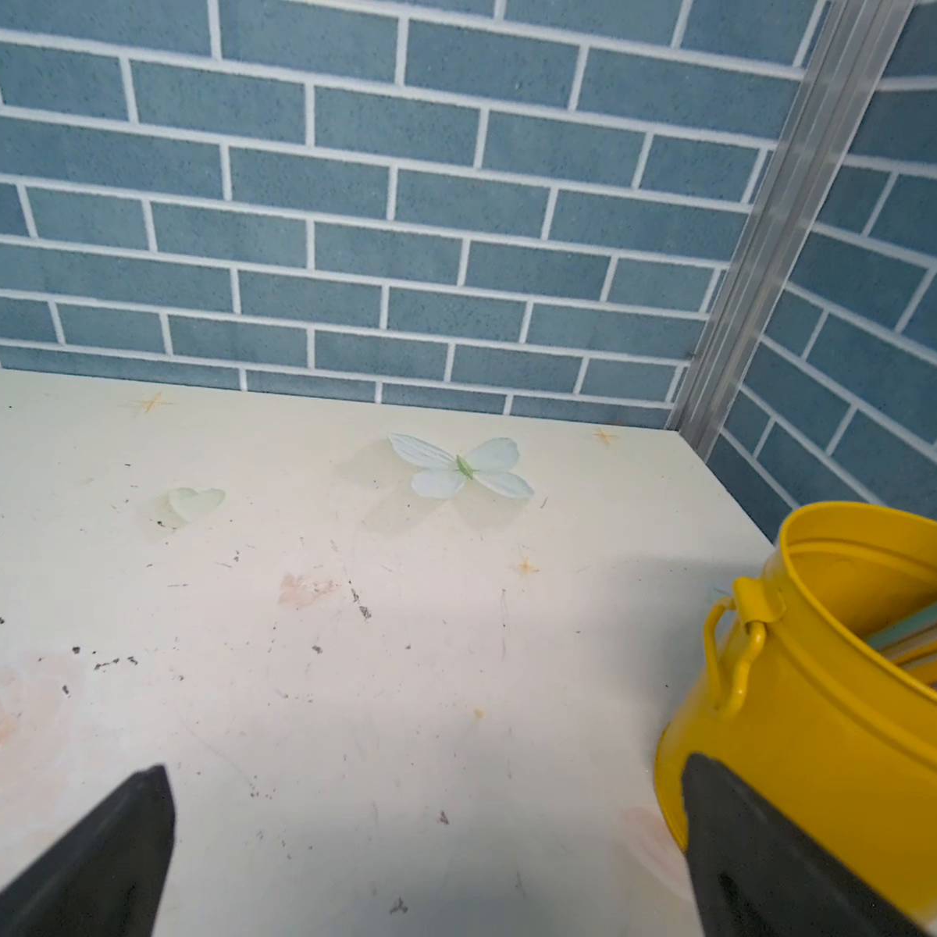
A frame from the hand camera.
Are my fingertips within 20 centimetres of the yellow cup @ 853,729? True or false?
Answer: true
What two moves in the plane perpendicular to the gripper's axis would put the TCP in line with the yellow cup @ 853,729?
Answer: 12.1 centimetres to the right, 3.4 centimetres down
